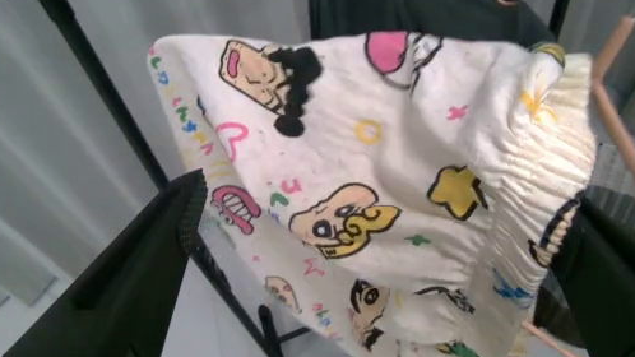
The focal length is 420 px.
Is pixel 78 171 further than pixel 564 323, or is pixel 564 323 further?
pixel 78 171

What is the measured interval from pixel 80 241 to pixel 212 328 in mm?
586

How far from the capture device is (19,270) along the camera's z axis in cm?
143.3

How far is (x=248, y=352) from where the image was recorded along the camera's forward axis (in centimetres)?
125.8

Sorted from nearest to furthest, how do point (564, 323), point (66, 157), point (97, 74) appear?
1. point (97, 74)
2. point (564, 323)
3. point (66, 157)

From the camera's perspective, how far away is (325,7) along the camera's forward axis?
637 millimetres

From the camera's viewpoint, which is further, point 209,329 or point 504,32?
point 209,329

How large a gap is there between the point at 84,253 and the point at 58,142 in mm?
494

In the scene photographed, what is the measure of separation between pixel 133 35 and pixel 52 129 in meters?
0.36

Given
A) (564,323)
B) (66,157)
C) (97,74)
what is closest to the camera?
(97,74)

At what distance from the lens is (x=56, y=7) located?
0.45 metres

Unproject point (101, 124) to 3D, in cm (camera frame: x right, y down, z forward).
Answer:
(-61.7, -15.4, 120.7)

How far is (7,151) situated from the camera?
46.22 inches

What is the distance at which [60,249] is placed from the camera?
143.8cm

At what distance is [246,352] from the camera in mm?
1259

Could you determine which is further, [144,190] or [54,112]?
[144,190]

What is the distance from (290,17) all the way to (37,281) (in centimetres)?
127.5

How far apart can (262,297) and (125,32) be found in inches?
34.24

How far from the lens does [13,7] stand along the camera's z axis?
0.94 metres

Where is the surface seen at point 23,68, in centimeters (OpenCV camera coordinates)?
(-72.0, -27.1, 104.0)

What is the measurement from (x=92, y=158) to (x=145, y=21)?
1.536 ft

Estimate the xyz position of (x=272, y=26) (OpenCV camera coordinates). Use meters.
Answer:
(-0.126, -0.430, 1.190)

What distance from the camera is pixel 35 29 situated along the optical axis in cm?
98.5
